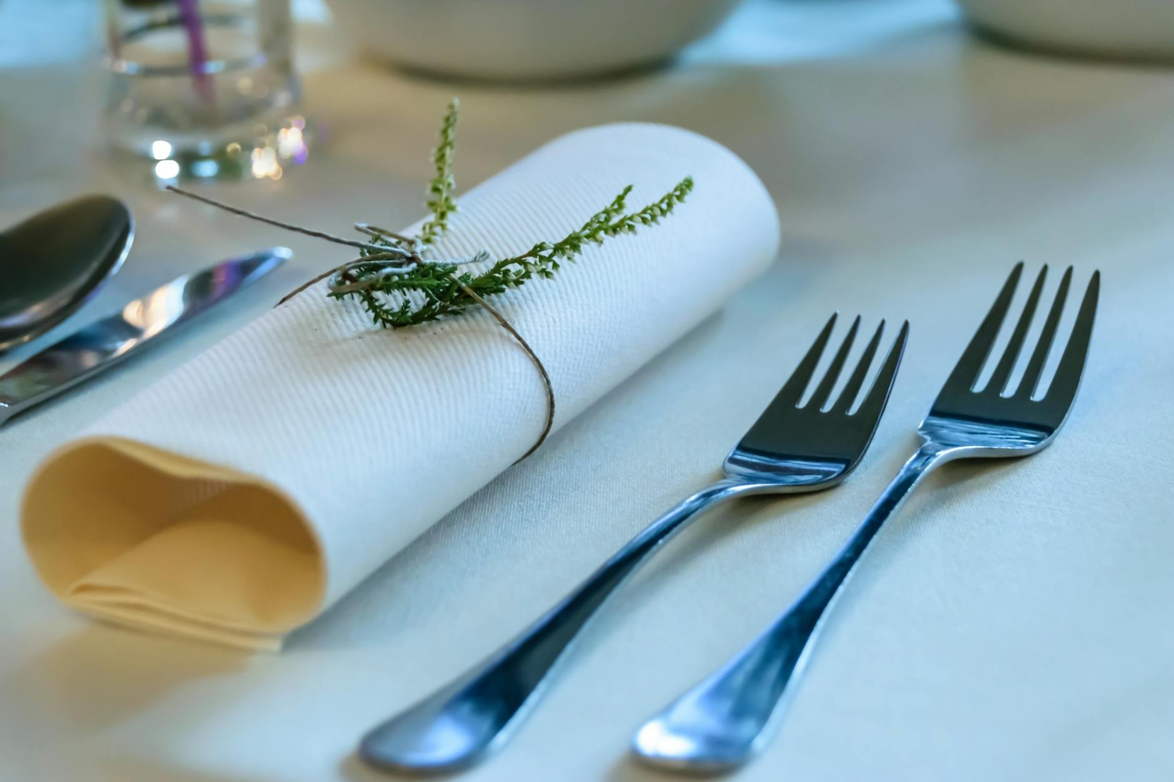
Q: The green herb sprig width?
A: In reality, the green herb sprig is 0.04 meters wide.
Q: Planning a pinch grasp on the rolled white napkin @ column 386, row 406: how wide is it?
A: The physical width of the rolled white napkin @ column 386, row 406 comes out to 0.05 meters.
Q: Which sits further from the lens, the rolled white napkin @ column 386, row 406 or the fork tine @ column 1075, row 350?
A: Between the fork tine @ column 1075, row 350 and the rolled white napkin @ column 386, row 406, the more distant from the lens is the fork tine.
